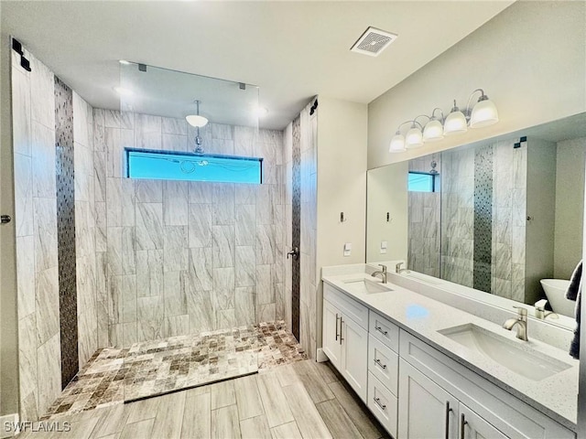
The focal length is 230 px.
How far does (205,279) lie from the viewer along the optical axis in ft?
9.78

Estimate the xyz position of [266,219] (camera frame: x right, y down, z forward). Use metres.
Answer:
(-0.37, 0.01, 3.24)

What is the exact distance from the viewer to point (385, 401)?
1531mm

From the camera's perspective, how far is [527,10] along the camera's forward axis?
4.13 feet

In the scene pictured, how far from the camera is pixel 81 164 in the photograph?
2328mm

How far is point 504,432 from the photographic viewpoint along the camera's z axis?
0.91 m

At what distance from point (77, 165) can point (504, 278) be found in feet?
12.1

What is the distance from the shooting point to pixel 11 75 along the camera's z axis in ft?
4.97

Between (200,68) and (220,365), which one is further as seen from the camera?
(220,365)

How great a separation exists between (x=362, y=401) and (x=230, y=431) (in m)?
1.03

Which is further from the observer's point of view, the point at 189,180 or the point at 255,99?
the point at 189,180

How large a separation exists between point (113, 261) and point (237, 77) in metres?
2.40

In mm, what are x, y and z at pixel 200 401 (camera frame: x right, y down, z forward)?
(-762, 1505, 1915)

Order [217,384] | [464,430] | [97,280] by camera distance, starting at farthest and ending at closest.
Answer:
[97,280]
[217,384]
[464,430]

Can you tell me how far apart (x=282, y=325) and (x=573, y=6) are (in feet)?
11.7

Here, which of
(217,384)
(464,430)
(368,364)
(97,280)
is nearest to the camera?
(464,430)

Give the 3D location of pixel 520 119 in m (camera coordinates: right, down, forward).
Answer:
(1.30, -0.57, 1.32)

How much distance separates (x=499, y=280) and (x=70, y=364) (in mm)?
3566

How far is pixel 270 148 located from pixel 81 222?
228cm

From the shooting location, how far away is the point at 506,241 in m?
1.48

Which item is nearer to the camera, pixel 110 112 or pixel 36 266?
pixel 36 266

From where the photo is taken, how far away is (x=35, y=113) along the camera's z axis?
173 cm

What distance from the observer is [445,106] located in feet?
5.71
